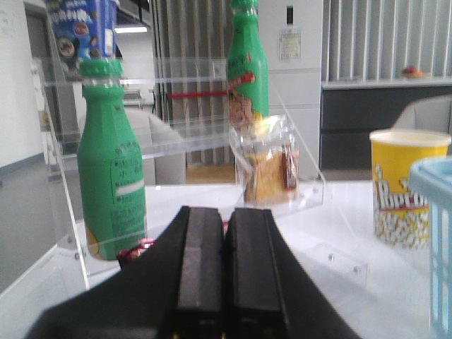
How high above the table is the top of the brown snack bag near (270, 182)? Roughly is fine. Its top is 176 millimetres up.
